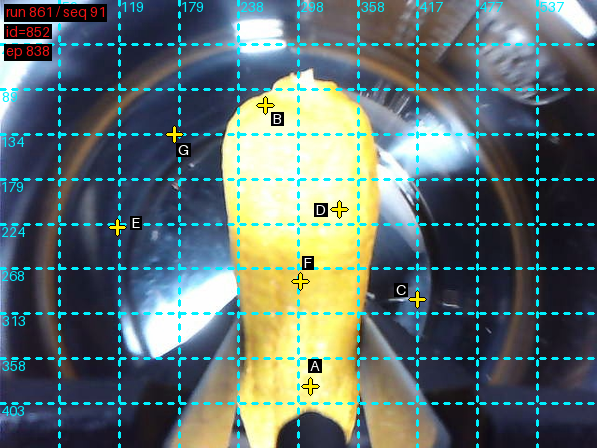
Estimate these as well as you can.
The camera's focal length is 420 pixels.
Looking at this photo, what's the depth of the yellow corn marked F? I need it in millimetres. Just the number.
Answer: 97
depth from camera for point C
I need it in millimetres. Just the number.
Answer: 193
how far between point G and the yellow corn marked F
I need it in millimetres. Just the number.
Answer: 101
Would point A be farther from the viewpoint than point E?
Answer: no
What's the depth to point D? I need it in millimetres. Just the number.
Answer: 92
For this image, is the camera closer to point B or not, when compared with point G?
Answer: yes
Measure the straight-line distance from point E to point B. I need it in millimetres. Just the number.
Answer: 109
